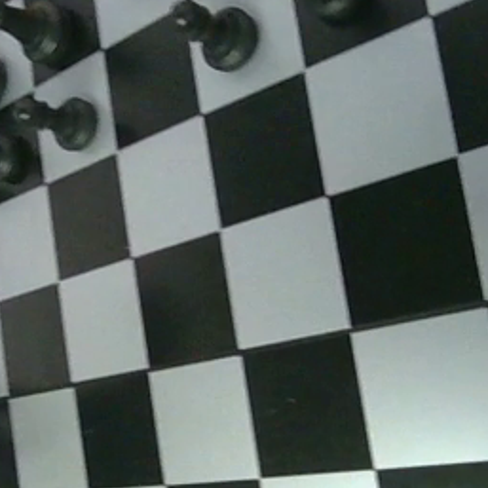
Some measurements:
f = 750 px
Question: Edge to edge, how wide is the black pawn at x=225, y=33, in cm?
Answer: 1.3 cm.

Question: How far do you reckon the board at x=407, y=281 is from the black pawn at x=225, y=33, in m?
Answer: 0.076 m.

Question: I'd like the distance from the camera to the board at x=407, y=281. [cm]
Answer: 16.5 cm.

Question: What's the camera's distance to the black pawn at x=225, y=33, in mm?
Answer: 183 mm.

